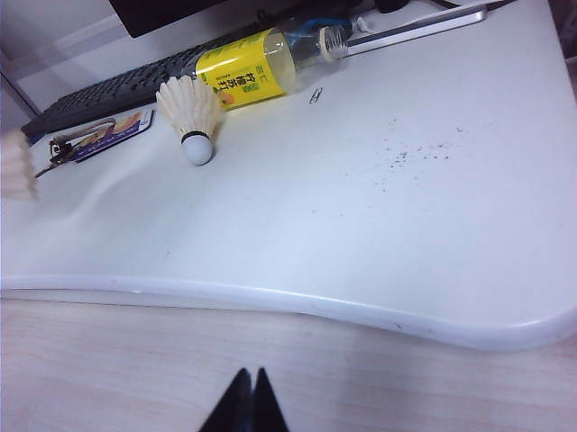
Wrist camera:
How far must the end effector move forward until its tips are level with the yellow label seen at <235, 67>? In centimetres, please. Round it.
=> 36 cm
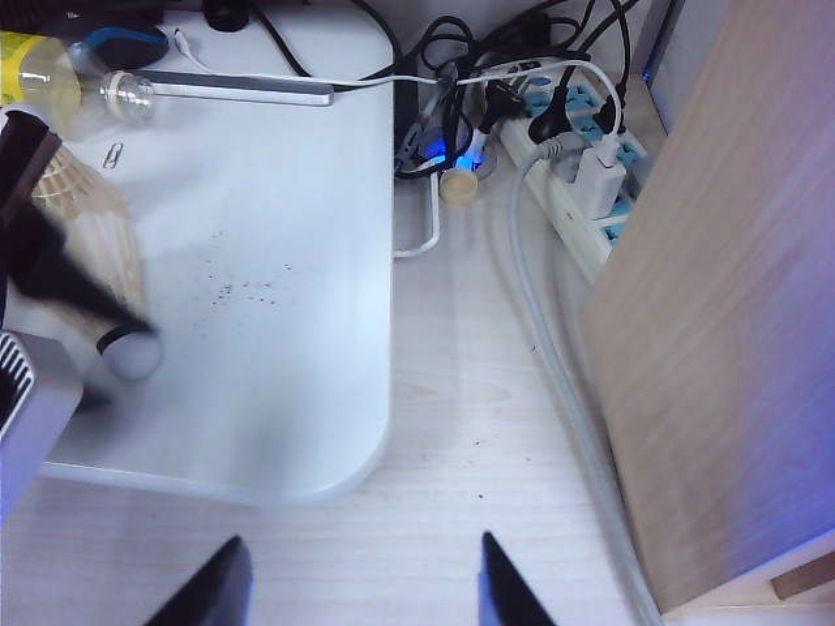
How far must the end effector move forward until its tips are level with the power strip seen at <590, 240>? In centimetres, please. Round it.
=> 34 cm
